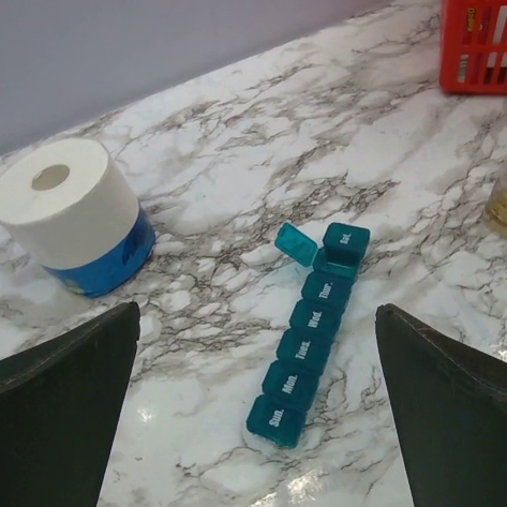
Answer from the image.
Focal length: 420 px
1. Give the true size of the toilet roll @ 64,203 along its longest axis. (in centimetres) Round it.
15 cm.
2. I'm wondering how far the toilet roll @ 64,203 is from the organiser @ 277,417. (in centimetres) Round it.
24 cm.
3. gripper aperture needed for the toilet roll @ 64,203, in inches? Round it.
4 in.
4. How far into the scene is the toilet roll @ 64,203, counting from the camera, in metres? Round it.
0.34 m.
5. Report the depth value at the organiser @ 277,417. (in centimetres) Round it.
30 cm.
